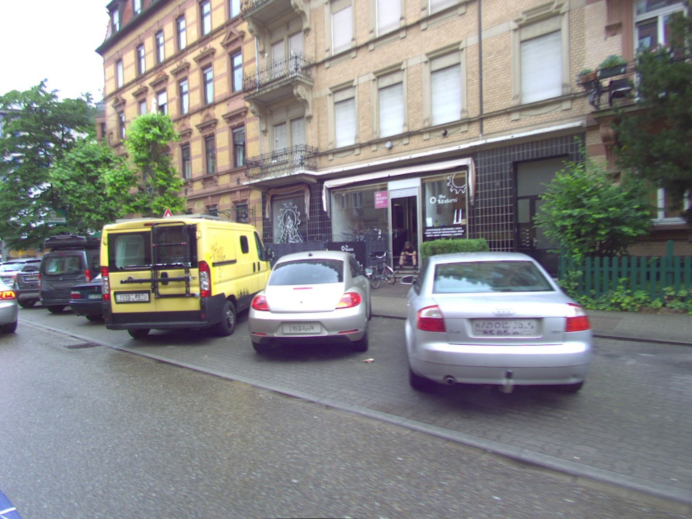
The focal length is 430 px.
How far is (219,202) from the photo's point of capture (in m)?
22.0

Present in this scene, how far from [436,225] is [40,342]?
1168 centimetres

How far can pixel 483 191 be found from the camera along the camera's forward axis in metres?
13.6

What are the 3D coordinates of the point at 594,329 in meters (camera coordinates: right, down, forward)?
(2.10, 0.58, 3.83)

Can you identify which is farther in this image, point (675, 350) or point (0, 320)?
point (0, 320)

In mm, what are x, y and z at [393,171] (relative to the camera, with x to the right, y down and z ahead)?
(1661, -3050, 15539)

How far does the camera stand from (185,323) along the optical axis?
7126 mm

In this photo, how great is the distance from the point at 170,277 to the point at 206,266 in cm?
66

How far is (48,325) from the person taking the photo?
10023 mm

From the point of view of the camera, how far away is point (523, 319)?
12.6 feet

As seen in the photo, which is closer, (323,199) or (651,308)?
(651,308)

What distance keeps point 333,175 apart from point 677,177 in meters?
11.2

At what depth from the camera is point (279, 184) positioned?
728 inches

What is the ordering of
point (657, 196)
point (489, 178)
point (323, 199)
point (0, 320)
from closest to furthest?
point (0, 320) < point (657, 196) < point (489, 178) < point (323, 199)

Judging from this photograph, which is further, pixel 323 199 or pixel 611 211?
pixel 323 199

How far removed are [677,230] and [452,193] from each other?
729 cm

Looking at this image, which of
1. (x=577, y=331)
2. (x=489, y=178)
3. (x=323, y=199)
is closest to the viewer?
(x=577, y=331)

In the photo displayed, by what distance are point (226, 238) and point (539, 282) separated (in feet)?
18.7

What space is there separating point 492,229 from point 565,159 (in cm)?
264

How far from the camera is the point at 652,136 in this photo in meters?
8.63

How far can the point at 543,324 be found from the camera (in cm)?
382

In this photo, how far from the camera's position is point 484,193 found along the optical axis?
44.7ft

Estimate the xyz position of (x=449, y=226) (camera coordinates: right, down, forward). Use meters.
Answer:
(3.85, -1.20, 16.57)
